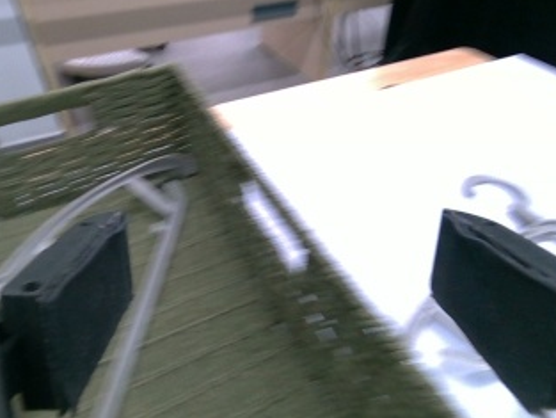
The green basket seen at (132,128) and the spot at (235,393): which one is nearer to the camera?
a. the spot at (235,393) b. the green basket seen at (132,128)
a. the spot at (235,393)
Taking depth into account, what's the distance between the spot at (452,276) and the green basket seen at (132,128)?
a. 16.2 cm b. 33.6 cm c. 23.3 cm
b. 33.6 cm
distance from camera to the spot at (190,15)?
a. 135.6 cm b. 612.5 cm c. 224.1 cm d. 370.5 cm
a. 135.6 cm
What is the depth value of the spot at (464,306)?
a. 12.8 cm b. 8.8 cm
b. 8.8 cm
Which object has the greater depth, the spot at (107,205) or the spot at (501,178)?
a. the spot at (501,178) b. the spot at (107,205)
a. the spot at (501,178)
